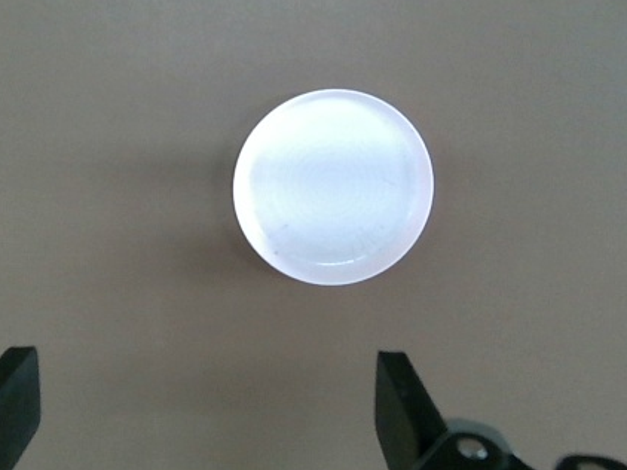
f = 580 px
What forward distance along the approach axis separates the fingertips from the white plate @ (333, 188)? Answer: 384 mm
how much to nudge the hand left or right for the white plate @ (333, 188) Answer: right: 93 mm
